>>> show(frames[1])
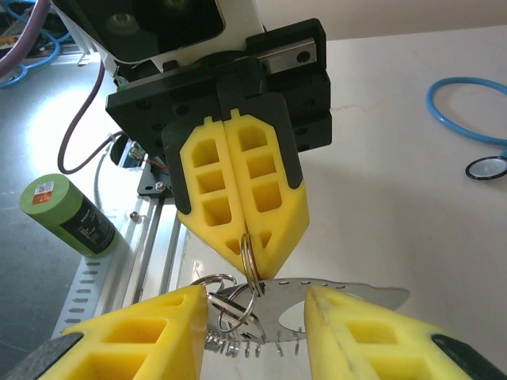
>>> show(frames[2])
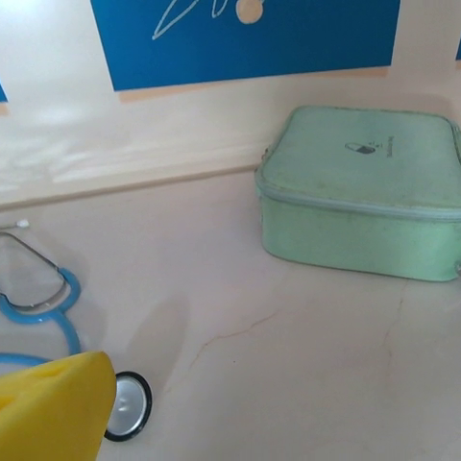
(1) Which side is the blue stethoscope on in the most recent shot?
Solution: left
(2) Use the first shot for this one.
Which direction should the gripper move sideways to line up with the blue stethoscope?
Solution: right
